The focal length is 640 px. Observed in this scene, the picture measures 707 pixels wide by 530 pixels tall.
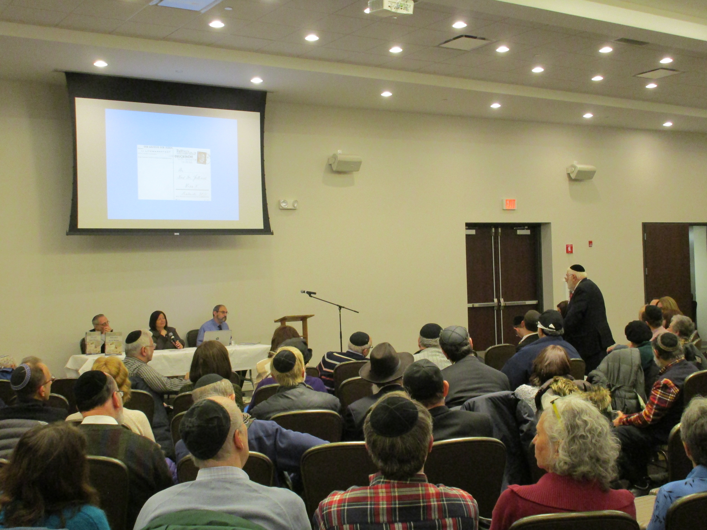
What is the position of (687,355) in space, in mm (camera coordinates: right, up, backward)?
(2409, -651, -4613)

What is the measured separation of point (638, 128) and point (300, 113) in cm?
622

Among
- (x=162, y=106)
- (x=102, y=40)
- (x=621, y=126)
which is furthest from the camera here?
(x=621, y=126)

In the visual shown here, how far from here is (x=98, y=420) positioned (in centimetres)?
263

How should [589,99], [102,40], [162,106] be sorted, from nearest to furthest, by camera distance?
[102,40] → [162,106] → [589,99]

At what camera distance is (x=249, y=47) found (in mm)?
6664

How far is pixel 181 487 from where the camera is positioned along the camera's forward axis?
65.4 inches

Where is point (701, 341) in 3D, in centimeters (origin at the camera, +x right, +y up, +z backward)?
(647, -142, -1188)

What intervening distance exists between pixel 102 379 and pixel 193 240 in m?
5.21

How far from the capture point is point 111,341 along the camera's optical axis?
6.50 m

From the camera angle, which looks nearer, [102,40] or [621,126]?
[102,40]

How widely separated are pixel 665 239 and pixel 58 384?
33.5 ft

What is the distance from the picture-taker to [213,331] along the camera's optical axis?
6863 mm

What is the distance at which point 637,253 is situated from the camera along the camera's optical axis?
1098cm

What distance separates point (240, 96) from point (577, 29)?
388 cm

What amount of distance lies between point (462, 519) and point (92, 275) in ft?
21.3

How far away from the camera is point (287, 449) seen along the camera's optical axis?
2.72 metres

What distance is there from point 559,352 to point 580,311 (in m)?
3.09

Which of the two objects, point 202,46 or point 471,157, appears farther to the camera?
point 471,157

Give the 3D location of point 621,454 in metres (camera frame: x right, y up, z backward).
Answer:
(1.49, -1.06, -3.57)

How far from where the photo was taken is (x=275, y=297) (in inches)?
325

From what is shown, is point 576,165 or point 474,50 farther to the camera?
point 576,165

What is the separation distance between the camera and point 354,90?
7957 millimetres
